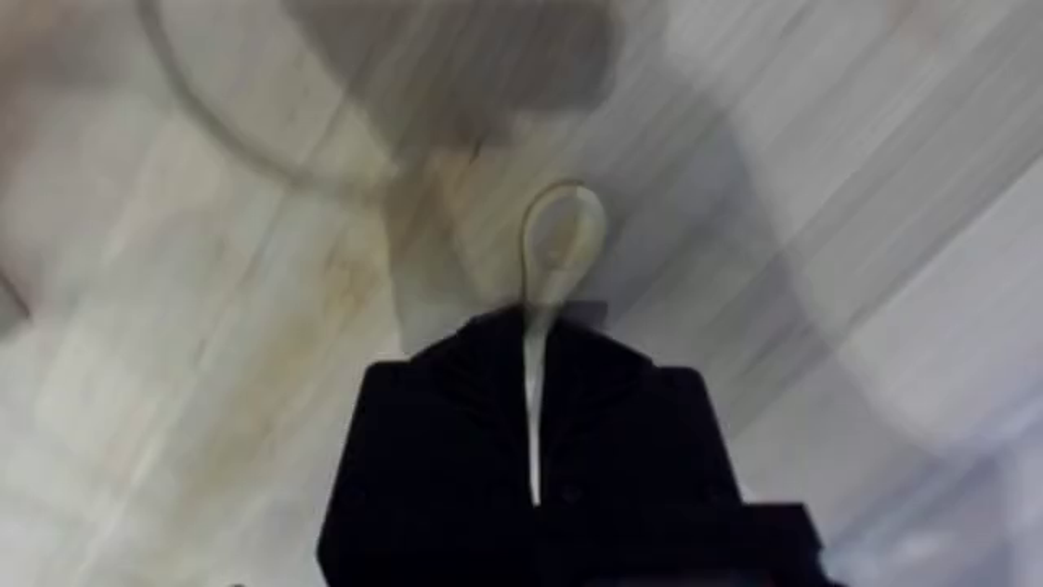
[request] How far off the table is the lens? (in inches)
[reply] about 7 in
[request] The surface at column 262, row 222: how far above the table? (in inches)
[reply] about 0 in
